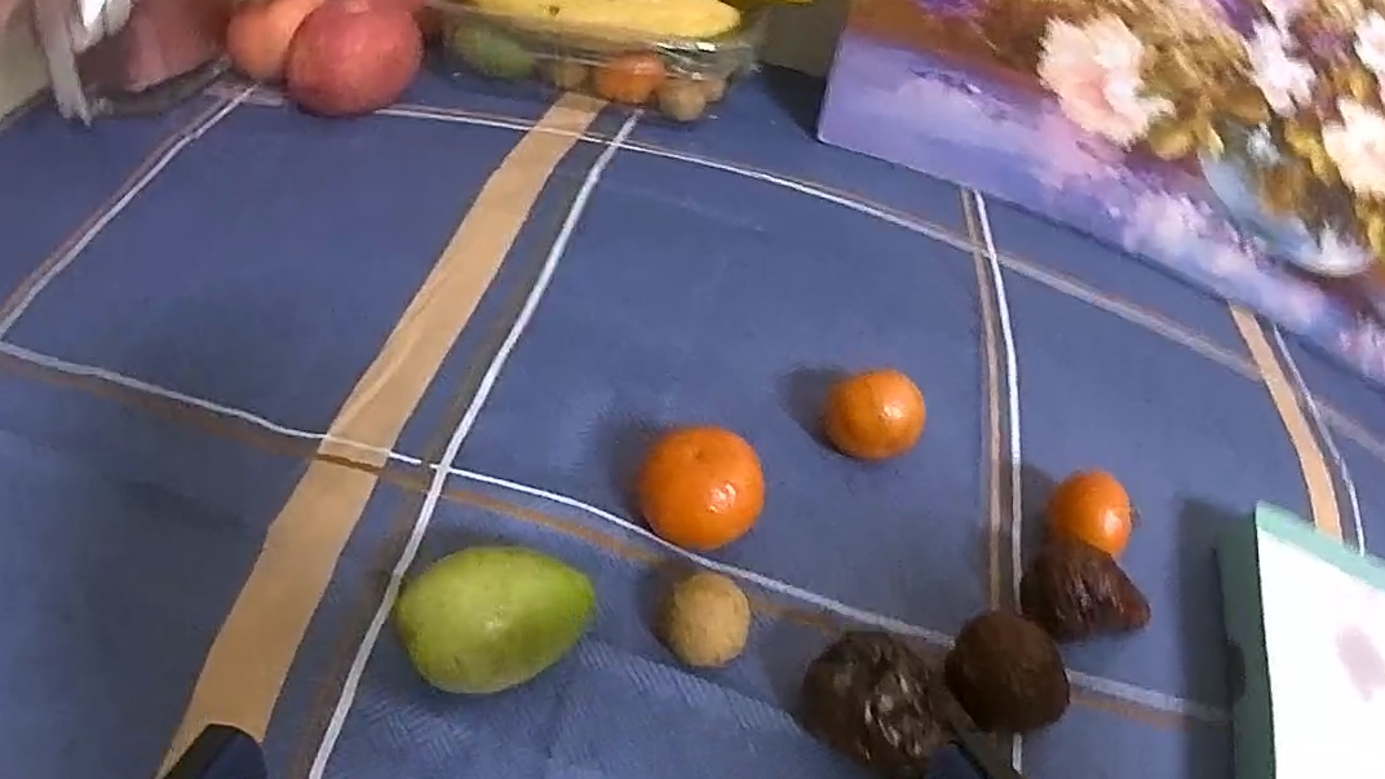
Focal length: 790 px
(1) Would the green pear-shaped fruit at (485, 619) go between two walls 10 cm apart? Answer in JSON.
Solution: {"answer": true}
(2) What's the camera depth reading for the green pear-shaped fruit at (485, 619)? (Unit: centimetres) Answer in JSON.
Solution: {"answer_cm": 19.3}
(3) What is the distance between the green pear-shaped fruit at (485, 619) and the dark wrinkled fruit at (1001, 672), measured point to point? (Unit: centimetres) Answer in JSON.
Solution: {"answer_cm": 14.4}
